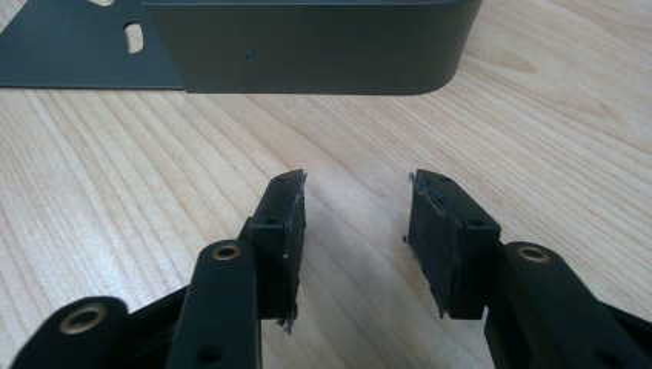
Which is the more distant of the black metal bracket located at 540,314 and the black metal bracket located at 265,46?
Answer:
black metal bracket located at 265,46
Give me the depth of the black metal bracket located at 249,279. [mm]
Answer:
70
